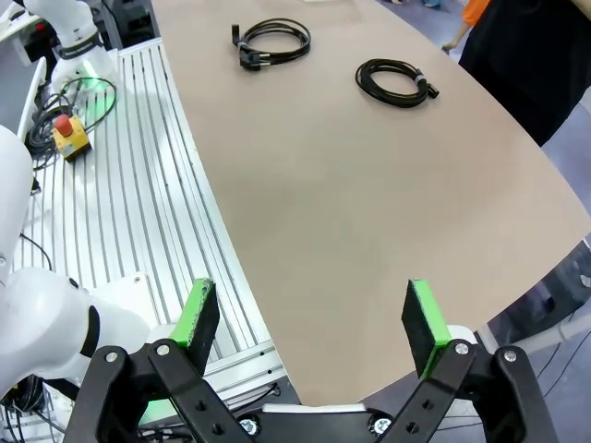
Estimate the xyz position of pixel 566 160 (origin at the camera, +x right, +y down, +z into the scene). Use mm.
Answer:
(1909, -497, 1770)

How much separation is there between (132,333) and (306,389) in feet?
0.841

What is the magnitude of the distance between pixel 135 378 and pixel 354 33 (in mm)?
777

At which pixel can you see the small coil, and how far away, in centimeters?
(406,101), 52.4 centimeters

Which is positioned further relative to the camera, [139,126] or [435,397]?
[139,126]

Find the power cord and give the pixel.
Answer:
(278, 57)

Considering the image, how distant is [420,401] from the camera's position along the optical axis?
0.074 metres

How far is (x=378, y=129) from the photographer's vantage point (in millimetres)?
505

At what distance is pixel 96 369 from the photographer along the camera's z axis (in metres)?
0.081

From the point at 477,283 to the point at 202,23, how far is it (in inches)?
31.18

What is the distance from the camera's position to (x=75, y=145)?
62.9cm

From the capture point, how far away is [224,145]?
48.0 centimetres

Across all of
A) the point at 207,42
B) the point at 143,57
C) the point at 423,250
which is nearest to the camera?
the point at 423,250

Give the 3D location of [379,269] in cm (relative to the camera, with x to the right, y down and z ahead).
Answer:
(10.0, 4.7, 39.1)

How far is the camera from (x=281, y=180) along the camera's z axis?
45.0 cm

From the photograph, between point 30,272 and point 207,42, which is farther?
point 207,42

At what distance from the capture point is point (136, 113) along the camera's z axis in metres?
0.726

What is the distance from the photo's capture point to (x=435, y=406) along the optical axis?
0.072 metres

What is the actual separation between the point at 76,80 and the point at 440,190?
0.931 meters
